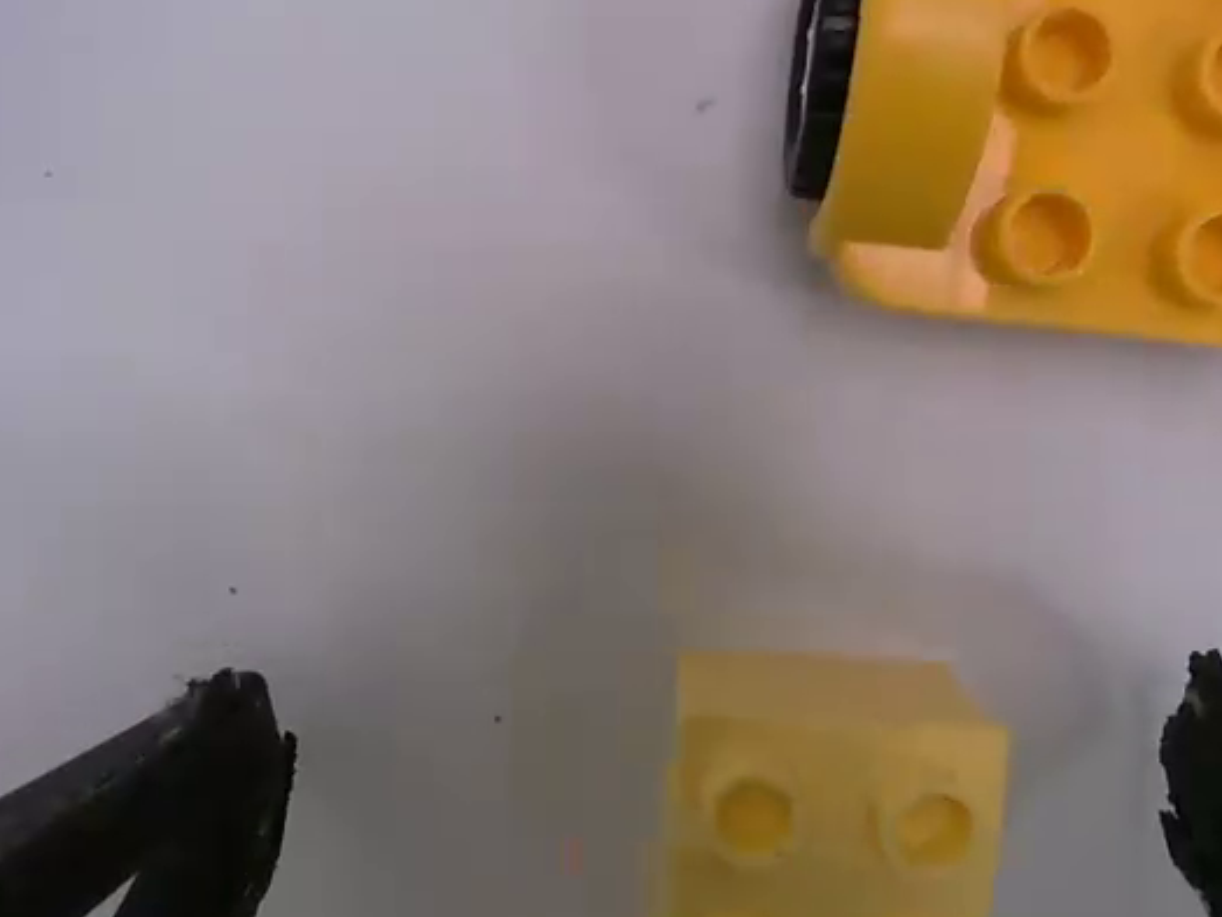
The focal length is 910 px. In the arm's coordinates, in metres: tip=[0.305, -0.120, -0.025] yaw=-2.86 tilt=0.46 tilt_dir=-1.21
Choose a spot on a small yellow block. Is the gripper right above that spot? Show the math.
Small yellow block: pixel (833, 775)
Going straight down, the gripper lands at: (719, 729)
Error right in the image ~ 0.011 m
Error up in the image ~ -0.001 m
Image right, in the arm's axes = (cos(yaw), sin(yaw)) = (cos(-2.86), sin(-2.86)) = (-0.961, -0.278)
Image up, in the arm's axes = (-sin(yaw), cos(yaw)) = (0.278, -0.961)
Move = error right * image right + error up * image up = 0.011 * (-0.961, -0.278) + (-0.001) * (0.278, -0.961) = (-0.011, -0.002) m
Goal = tip + move = (0.305, -0.120) + (-0.011, -0.002) = (0.294, -0.122) m
Distance to move = sqrt((-0.011)**2 + (-0.002)**2) = 0.011 m
Lined up (within 0.02 m)? 0.011 < 0.02, so yes
